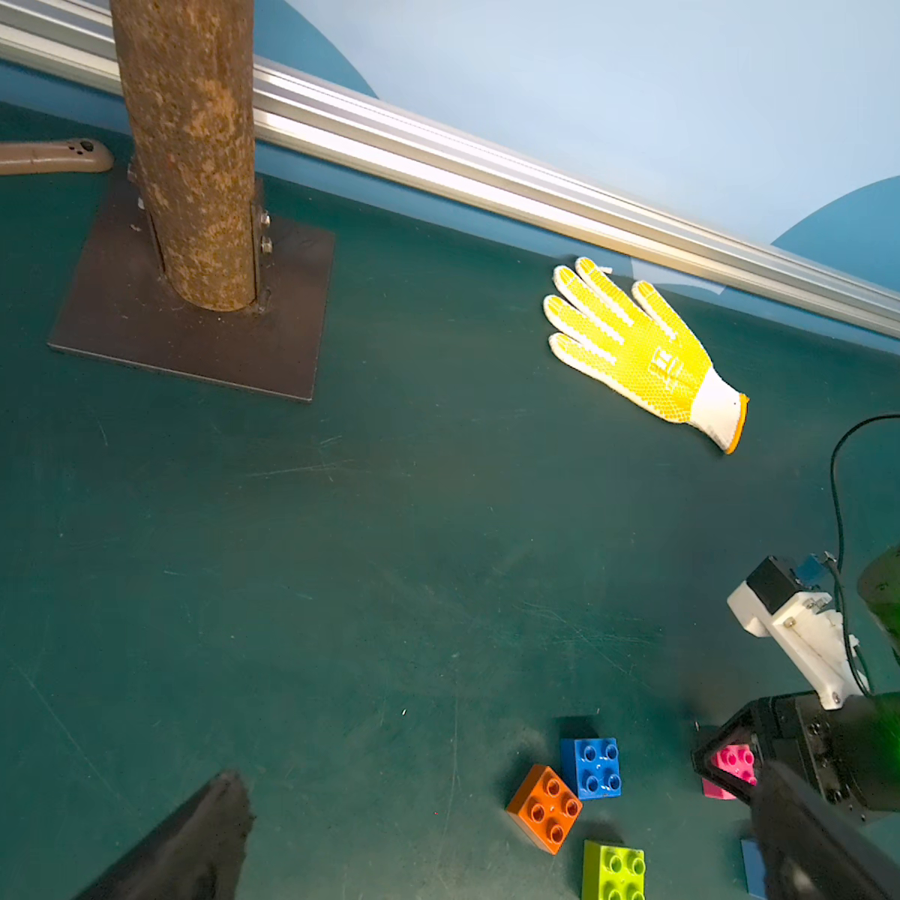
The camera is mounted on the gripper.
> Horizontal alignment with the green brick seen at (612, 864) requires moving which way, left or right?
right
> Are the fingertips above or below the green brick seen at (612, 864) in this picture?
above
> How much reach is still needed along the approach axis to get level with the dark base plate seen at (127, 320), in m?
0.254 m
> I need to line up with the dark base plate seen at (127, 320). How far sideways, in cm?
23.0 cm to the left
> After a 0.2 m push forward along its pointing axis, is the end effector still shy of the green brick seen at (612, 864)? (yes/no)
no
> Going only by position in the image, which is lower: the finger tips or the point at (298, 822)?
the point at (298, 822)
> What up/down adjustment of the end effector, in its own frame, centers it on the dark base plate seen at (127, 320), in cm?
2.8 cm up
